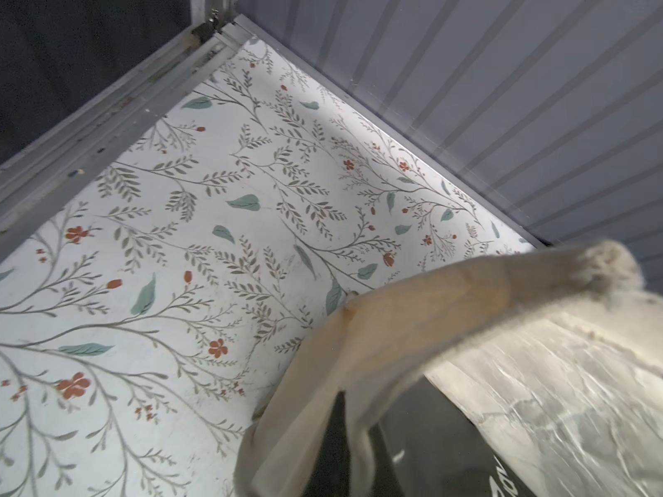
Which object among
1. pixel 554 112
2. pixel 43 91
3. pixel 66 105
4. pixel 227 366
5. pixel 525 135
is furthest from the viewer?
pixel 525 135

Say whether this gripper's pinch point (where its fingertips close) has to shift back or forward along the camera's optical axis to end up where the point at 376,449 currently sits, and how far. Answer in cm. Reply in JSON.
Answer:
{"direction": "back", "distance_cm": 2.7}

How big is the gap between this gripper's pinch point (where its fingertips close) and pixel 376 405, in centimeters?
1.4

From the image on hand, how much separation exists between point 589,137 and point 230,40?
50.0cm

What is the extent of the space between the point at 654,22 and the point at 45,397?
59.4 centimetres

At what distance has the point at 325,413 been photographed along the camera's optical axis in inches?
4.43

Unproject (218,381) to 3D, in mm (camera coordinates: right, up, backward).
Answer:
(-92, -103, -239)

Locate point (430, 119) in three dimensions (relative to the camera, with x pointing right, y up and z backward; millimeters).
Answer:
(154, 186, -418)

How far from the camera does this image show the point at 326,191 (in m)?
0.34

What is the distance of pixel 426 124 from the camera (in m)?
0.43

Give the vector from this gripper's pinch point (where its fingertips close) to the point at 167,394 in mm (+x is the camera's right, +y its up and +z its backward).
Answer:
(-132, -55, -129)

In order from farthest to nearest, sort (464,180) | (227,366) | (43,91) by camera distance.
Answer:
(464,180), (43,91), (227,366)

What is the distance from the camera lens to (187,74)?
0.34m

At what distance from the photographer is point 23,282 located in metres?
0.22

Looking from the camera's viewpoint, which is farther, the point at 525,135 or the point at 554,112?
the point at 525,135

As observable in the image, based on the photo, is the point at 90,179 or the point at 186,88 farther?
the point at 186,88

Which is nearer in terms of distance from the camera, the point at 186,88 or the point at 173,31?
the point at 186,88

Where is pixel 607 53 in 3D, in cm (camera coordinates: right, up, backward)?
(30.0, 19.9, -27.9)

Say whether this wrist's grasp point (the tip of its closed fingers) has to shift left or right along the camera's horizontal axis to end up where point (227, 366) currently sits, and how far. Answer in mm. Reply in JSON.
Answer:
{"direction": "left", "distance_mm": 94}

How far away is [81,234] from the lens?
0.24m

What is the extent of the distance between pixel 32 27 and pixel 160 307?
0.773ft

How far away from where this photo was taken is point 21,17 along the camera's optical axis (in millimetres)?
235

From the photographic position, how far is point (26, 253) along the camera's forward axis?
0.23 m

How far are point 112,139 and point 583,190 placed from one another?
24.00 inches

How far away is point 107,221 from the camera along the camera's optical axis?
25.0 centimetres

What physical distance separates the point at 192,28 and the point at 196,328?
1.314ft

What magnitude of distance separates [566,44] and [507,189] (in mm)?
206
